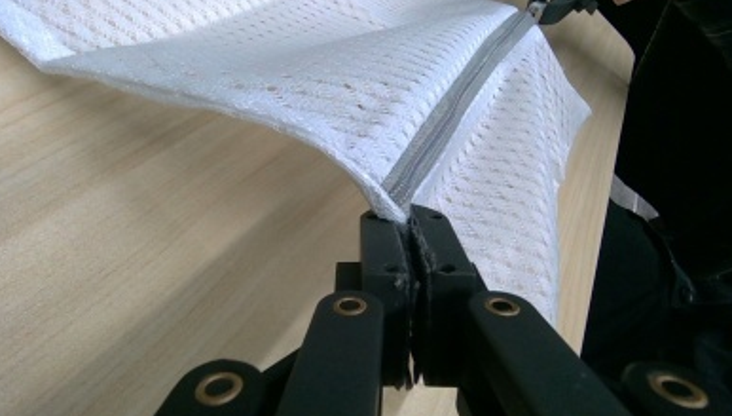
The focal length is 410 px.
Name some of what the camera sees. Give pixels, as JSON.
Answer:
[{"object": "zipper", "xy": [456, 111]}]

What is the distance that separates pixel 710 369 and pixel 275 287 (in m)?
0.320

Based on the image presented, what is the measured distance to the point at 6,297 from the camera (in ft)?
0.330

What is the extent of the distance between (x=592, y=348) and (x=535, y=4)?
0.255m

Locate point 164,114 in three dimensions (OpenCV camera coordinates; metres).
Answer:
(-0.071, -0.033, 0.145)

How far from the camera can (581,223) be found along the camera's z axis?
10.09 inches

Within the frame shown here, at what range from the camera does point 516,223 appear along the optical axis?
0.180m

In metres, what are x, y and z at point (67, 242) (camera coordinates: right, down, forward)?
(-0.083, 0.009, 0.113)

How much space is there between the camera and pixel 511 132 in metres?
0.205

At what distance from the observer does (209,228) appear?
0.442 feet

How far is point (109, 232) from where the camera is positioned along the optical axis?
119 millimetres

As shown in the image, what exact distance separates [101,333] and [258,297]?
0.044 metres

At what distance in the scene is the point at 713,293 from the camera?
34.6 cm

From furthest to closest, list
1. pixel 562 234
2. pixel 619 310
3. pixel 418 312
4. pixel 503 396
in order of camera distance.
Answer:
pixel 619 310
pixel 562 234
pixel 418 312
pixel 503 396

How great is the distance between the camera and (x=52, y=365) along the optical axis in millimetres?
99

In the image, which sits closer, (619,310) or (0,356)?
(0,356)

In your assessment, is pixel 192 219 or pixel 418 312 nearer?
pixel 418 312

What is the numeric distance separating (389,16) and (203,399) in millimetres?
241
